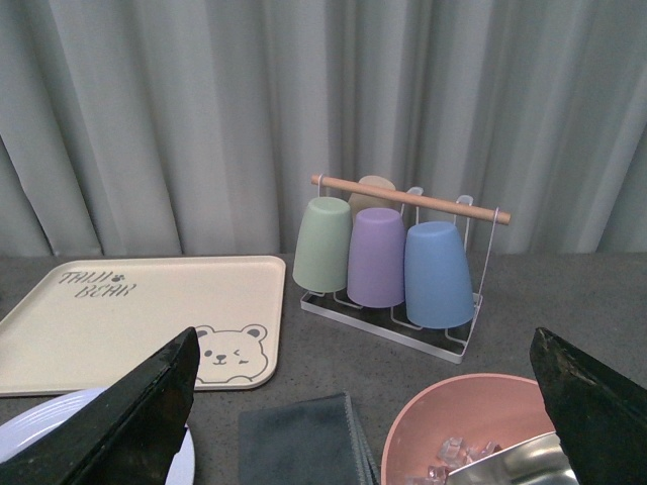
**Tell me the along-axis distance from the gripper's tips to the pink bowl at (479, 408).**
15.8cm

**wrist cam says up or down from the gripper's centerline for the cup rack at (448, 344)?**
down

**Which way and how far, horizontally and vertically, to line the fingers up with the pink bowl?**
right 12.8cm and down 22.9cm

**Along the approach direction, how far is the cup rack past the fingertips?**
30.0cm

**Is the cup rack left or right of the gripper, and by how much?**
right 14.6cm

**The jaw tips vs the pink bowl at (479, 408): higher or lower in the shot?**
higher

